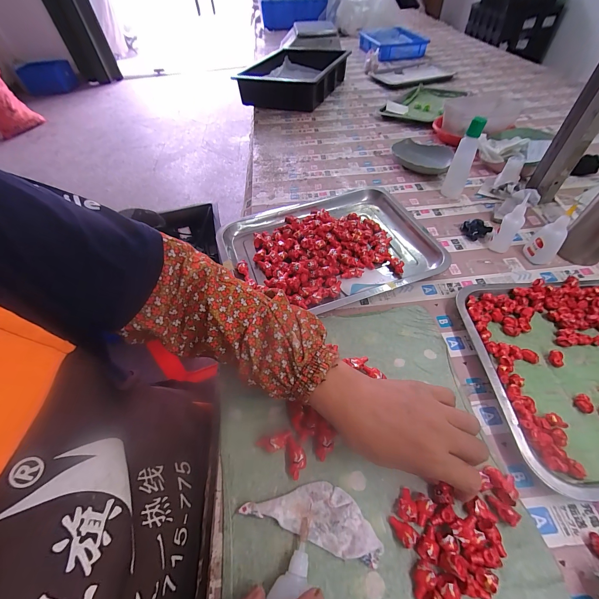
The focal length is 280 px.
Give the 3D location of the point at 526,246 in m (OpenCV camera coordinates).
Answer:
(0.379, -0.089, 0.467)

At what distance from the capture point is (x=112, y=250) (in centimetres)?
23.9

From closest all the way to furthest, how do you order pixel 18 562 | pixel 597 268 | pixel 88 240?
pixel 18 562, pixel 88 240, pixel 597 268

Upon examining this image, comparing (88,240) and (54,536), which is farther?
(88,240)

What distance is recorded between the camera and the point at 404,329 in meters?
0.40

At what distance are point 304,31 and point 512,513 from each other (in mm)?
1814

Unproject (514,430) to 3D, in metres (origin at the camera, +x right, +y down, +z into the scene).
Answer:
(0.229, 0.139, 0.298)

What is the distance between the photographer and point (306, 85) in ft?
2.87

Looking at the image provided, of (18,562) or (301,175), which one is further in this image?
(301,175)

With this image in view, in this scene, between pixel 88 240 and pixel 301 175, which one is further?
pixel 301 175

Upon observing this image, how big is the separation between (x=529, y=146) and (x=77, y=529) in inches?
35.18

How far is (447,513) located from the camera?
26.0 cm

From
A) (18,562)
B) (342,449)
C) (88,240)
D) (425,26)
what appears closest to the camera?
(18,562)

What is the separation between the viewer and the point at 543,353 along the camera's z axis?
14.46 inches

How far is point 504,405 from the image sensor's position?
1.030ft

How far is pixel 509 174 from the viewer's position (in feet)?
1.77

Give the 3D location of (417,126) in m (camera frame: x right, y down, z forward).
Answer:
(0.335, -0.491, 0.796)

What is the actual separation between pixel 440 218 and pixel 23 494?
0.63 m

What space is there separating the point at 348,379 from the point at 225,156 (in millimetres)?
2635

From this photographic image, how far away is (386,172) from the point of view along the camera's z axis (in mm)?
664

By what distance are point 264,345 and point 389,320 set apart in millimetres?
210

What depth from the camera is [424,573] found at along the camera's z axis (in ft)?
0.78

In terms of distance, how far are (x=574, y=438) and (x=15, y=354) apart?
505 millimetres
